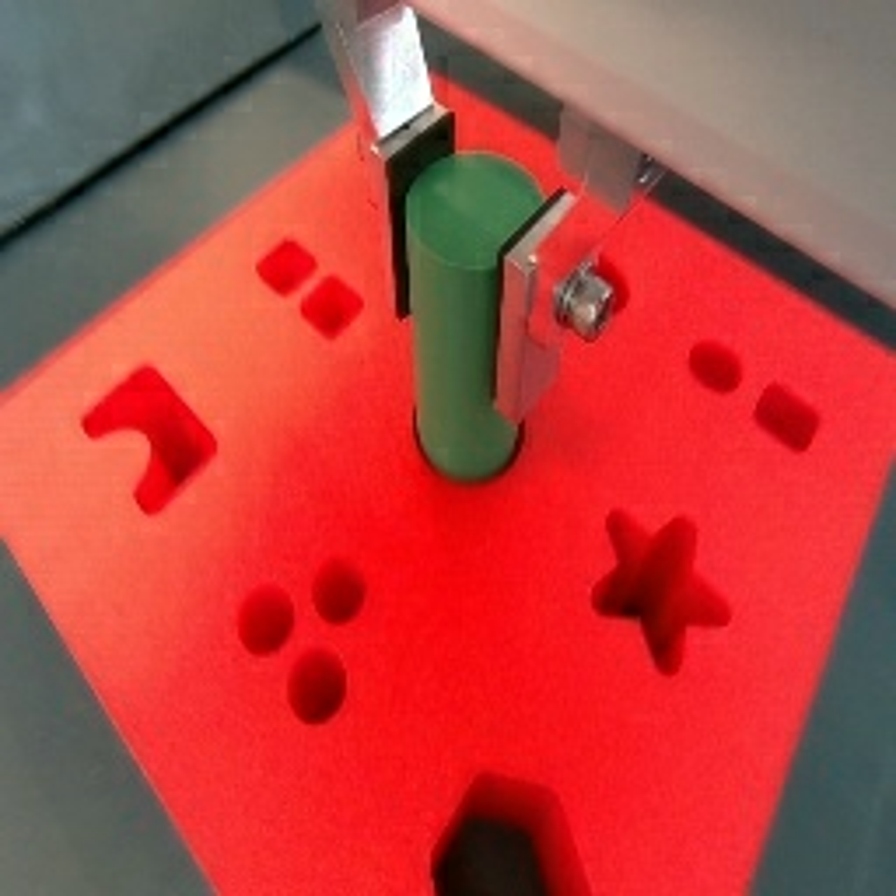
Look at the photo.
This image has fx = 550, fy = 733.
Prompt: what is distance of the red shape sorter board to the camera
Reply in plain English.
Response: Close to 5.6 in.

